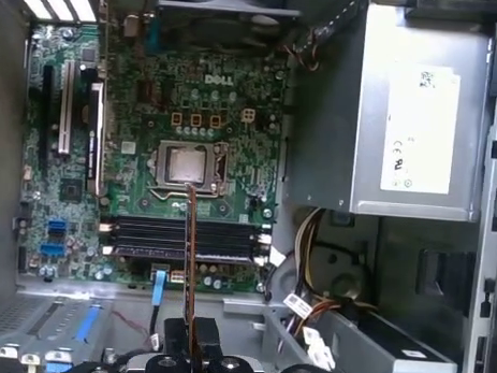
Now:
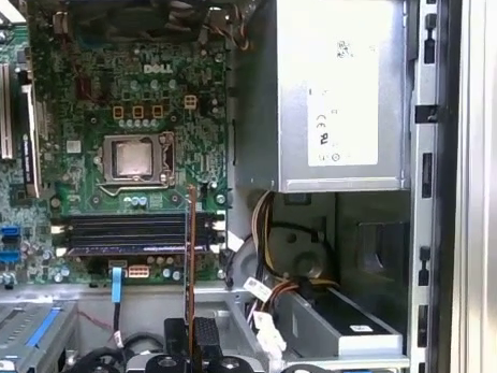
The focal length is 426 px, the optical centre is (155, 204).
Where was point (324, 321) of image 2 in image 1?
[375, 344]
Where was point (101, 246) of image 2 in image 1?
[146, 248]
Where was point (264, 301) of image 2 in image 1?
[303, 318]
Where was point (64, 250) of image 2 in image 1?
[111, 249]
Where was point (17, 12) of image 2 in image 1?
[91, 11]
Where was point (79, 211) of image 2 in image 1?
[127, 211]
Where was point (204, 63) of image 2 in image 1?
[264, 79]
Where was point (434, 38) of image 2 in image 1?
out of view
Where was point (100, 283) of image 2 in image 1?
[139, 284]
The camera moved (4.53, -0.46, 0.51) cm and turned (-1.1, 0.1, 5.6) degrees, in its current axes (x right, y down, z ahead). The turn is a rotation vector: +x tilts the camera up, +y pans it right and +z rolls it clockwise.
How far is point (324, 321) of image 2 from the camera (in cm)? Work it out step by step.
Match in image 1: (375, 344)
Lens distortion: small
Corrected for the turn = (375, 344) rotated by (1.1, -0.1, -5.6) degrees = (385, 313)
Disparity in x = 385 − 324 = 61 px
Pixels from centre = 385 − 155 = 230 px
Depth = (focal length × move right − pixels from centre × move ahead) / disparity = (426 × 4.53 − 230 × 0.51) / 61 = (1929.78 − 117.3) / 61 = 1812.48 / 61 = 29.7 cm
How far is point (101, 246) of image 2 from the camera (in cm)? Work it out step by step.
Match in image 1: (146, 248)
Lens distortion: small
Corrected for the turn = (146, 248) rotated by (1.1, -0.1, -5.6) degrees = (149, 240)
Disparity in x = 149 − 101 = 48 px
Pixels from centre = 149 − 155 = -6 px
Depth = (focal length × move right − pixels from centre × move ahead) / disparity = (426 × 4.53 − (-6) × 0.51) / 48 = (1929.78 − (-3.06)) / 48 = 1932.84 / 48 = 40.3 cm
